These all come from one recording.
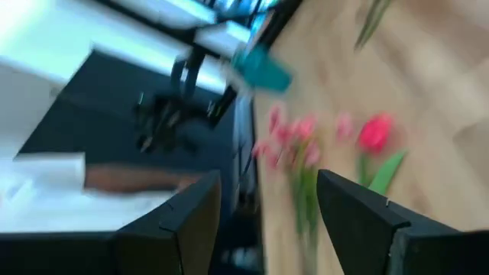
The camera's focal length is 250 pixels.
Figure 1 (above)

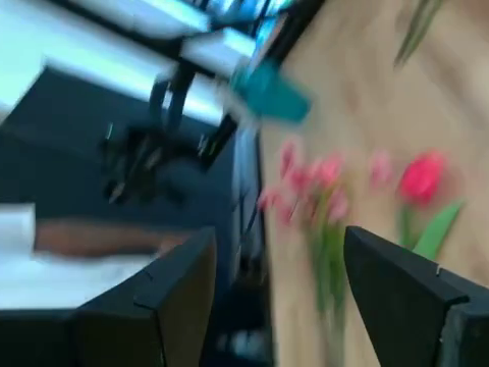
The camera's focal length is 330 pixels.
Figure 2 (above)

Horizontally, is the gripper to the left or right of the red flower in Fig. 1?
Left
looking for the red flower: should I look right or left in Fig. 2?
Right
